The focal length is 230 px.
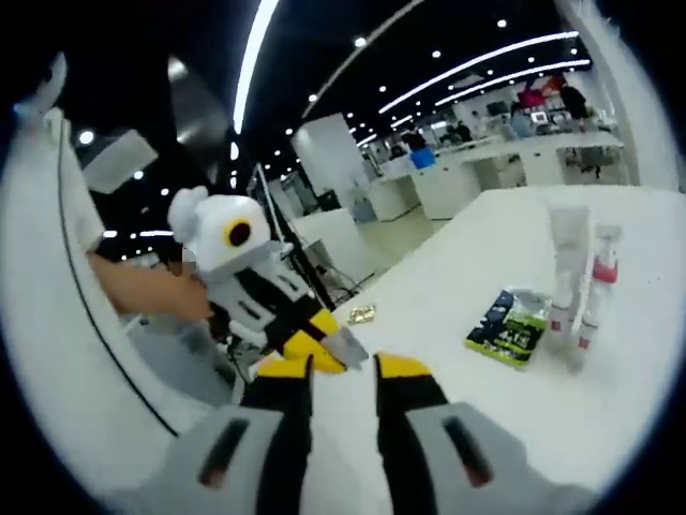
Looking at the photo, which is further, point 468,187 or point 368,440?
point 468,187

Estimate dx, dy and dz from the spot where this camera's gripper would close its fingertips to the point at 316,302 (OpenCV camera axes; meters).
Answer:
(-0.035, -0.015, 0.060)

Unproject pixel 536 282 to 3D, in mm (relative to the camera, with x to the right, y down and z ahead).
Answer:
(358, 52, 302)

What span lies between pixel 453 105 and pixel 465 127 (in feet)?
2.337

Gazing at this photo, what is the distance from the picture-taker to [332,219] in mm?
2028

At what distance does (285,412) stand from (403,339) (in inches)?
13.70

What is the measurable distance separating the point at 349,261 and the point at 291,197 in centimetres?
328.3

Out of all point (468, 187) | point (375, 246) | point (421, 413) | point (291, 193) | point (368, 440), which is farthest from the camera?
point (291, 193)

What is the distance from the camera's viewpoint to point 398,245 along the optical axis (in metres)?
2.716

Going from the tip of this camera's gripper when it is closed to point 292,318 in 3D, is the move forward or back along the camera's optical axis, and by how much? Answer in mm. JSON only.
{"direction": "forward", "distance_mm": 46}

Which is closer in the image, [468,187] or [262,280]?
[262,280]

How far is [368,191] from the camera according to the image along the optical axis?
375.9 cm

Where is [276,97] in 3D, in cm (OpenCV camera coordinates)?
(-109.6, -253.1, 282.8)

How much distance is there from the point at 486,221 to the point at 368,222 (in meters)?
3.769

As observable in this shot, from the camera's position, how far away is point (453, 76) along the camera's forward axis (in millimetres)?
3740

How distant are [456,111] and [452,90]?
607 mm

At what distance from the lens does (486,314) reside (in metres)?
0.316

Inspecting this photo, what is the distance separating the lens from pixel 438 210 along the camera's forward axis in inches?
109.12

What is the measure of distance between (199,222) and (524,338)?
40.8cm

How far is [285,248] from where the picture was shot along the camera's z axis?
59.8 cm

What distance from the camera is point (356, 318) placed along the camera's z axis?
1.632 ft

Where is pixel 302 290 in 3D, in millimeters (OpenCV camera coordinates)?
(-37, 31, 195)

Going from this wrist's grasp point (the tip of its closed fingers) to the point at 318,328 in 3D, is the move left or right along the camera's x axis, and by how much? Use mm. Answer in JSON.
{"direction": "left", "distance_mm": 32}

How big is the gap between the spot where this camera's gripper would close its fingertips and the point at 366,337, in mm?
315

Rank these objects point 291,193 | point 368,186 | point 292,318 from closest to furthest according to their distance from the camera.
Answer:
point 292,318, point 368,186, point 291,193

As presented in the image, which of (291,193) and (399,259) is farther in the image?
(291,193)

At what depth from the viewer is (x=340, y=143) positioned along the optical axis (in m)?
4.328
